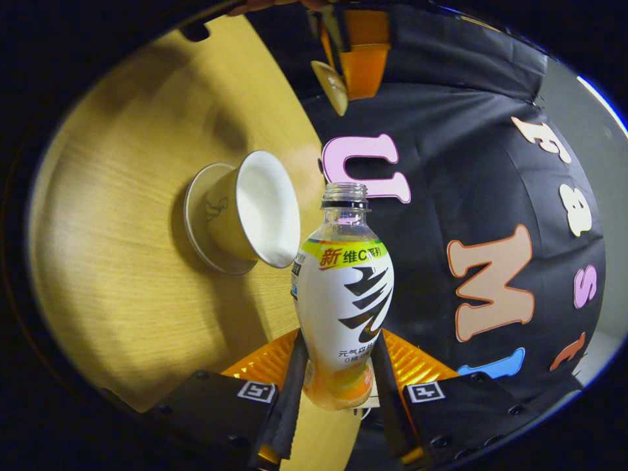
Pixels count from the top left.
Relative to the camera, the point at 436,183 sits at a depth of 58.2cm.
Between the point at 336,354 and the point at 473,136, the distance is 90.8cm.
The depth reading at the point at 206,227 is 11.3cm.
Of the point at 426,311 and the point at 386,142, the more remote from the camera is the point at 386,142.
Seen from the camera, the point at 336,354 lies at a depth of 10.2cm.
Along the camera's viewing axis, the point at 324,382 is 11.2cm out.
